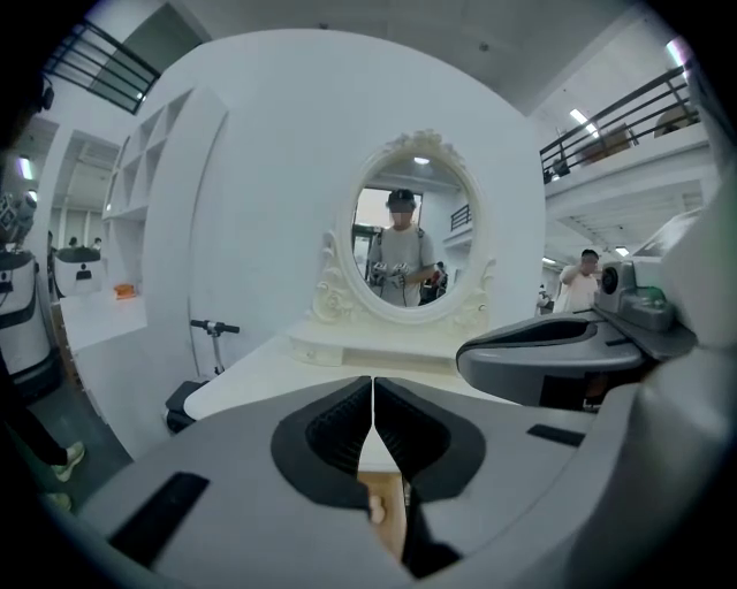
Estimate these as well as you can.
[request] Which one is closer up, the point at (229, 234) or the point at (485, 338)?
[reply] I'd say the point at (485, 338).
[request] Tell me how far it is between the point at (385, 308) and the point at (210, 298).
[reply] That's roughly 808 mm.
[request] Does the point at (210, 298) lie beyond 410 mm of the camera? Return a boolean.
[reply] true
